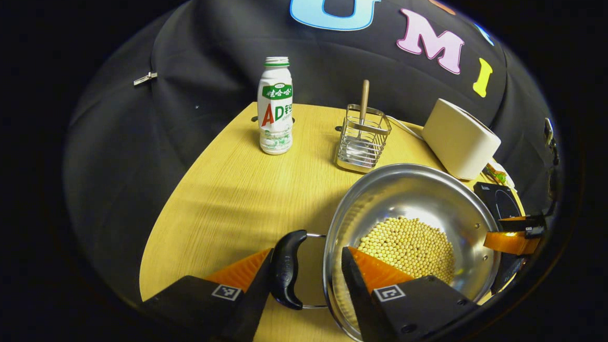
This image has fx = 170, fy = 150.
Q: Camera-wise, the surface at (249,133) or the surface at (231,190), which is closer?
A: surface at (231,190)
Q: Is the pot at (410,233) in front of the surface at (221,90), as seen from the camera? True or false?
A: true
Q: Range to the surface at (320,147) (cm)? Leave out the unit.
A: 31.3
Q: Looking at this photo, what's the depth of the surface at (347,231) (cm)? Leave out the unit.
A: 16.3
